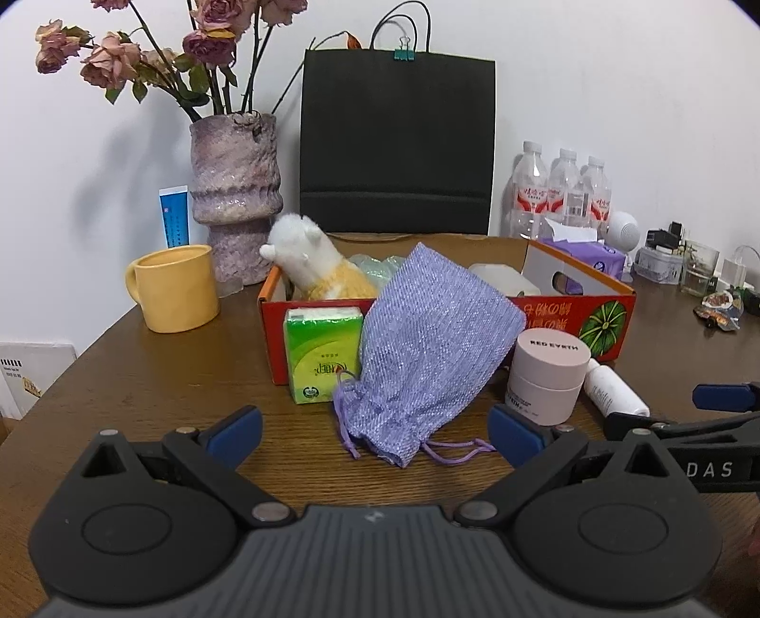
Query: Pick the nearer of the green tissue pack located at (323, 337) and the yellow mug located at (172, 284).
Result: The green tissue pack.
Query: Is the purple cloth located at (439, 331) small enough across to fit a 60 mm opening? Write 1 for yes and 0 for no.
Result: 0
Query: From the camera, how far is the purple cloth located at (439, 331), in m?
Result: About 0.221 m.
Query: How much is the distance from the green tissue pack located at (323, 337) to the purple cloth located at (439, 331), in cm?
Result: About 7.4 cm.
